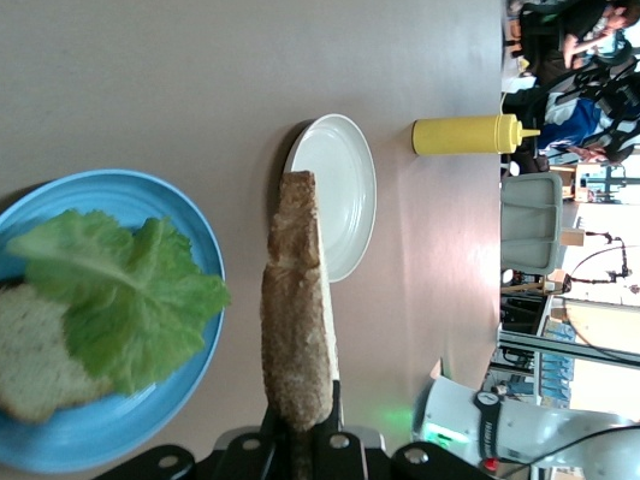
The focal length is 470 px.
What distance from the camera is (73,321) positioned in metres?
0.309

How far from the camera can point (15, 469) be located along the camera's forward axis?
0.302 m

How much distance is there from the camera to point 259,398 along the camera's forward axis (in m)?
0.505

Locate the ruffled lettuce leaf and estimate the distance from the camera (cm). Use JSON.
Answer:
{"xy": [123, 292], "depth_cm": 31.9}

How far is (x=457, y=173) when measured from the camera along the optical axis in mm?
1071

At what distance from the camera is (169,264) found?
348 mm

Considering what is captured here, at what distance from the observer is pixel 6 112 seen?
0.282 metres

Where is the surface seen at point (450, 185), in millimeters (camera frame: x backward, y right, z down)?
(-1031, 292, -121)

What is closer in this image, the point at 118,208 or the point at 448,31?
the point at 118,208

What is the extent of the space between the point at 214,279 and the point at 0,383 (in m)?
0.147

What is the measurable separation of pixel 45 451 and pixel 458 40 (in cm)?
103.1

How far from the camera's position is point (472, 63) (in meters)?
1.116

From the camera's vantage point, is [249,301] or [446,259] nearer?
[249,301]

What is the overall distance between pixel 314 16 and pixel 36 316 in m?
0.429

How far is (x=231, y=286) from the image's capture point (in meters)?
0.456

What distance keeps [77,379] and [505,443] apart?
81.1 centimetres

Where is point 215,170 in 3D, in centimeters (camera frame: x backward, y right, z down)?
(-42.8, -9.5, -6.4)

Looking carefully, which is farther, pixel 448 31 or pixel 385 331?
pixel 448 31
